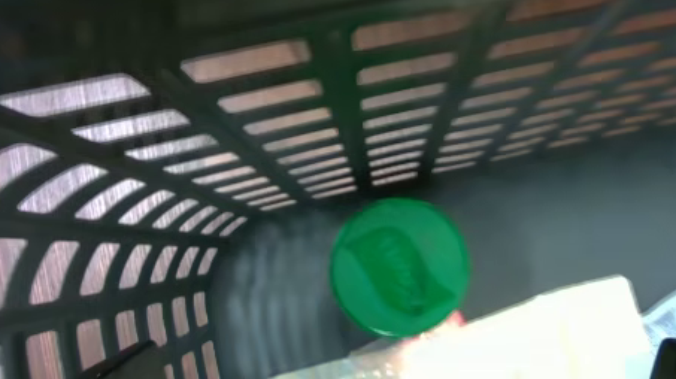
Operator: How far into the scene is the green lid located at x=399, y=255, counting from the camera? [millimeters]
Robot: 223 mm
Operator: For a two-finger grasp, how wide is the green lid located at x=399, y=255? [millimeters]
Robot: 62 mm
